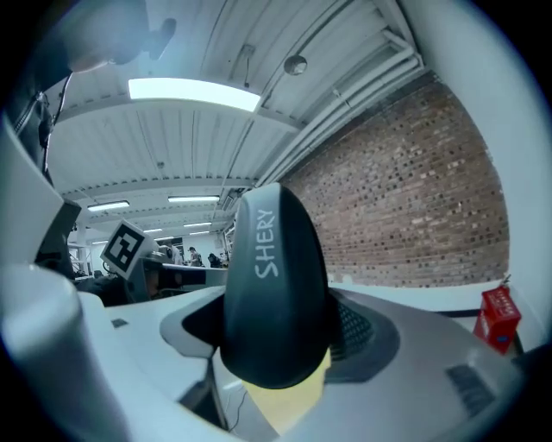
What's the depth to the spot at pixel (166, 178)?
1: 22.2ft 2: 12.6ft 3: 7.2ft

3

How far off is the spot at pixel (193, 242) from whoever took this picture?
1: 28.4ft 2: 14.9ft

2

Along the camera's depth axis, how much farther is the spot at pixel (227, 165) than the spot at pixel (243, 120)?
1: 6.0ft 2: 3.1ft 3: 11.7ft

2

Measure the straight-line distance from the spot at pixel (185, 203) to the spot at pixel (301, 189).
1: 19.8ft 2: 11.5ft

2

How far is it from the spot at pixel (243, 120) over to the spot at pixel (193, 242)?
1: 8.1ft 2: 15.2ft

2

What's the depth of the spot at pixel (301, 189) in this frame?
1: 4.6ft 2: 2.8ft 3: 7.6ft 4: 1.7ft

3

which one closer to camera, the spot at pixel (360, 163) or the spot at pixel (185, 203)?
1: the spot at pixel (185, 203) 2: the spot at pixel (360, 163)

2

